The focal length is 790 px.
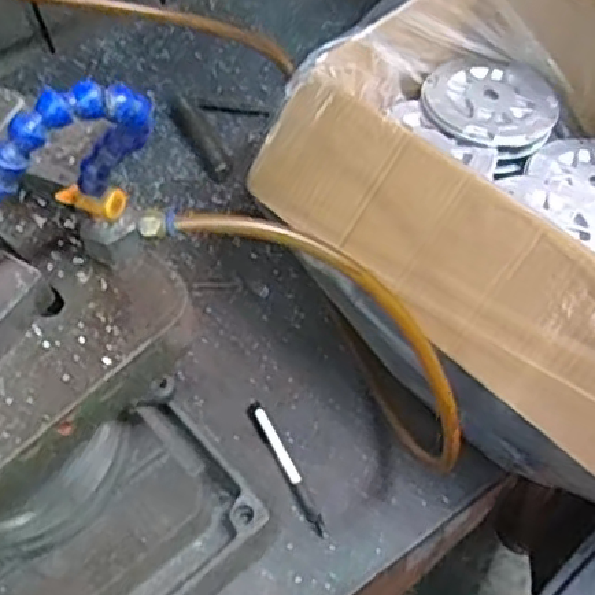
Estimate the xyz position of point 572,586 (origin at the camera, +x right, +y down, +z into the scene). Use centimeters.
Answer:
(22.9, 24.0, 65.8)

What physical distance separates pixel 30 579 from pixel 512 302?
41.4 centimetres

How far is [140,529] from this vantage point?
0.615 metres

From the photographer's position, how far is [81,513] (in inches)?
24.10

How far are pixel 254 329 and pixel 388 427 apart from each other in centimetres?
16.9

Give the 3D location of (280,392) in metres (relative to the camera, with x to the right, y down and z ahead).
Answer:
(-0.016, 0.090, 0.757)

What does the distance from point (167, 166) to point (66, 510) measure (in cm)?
45.8

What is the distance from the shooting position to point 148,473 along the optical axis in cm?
64.8

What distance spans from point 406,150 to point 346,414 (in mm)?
253

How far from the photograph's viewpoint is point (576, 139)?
79.0 cm

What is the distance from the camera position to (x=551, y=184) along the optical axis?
0.755 metres

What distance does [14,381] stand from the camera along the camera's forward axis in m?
0.420

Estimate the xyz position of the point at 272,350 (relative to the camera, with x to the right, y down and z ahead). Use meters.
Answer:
(-0.024, 0.051, 0.783)

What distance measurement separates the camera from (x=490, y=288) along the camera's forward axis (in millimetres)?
598

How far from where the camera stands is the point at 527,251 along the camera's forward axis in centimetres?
58.8

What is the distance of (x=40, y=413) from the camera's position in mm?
409

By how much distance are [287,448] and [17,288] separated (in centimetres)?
35.9

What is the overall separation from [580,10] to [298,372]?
436 mm
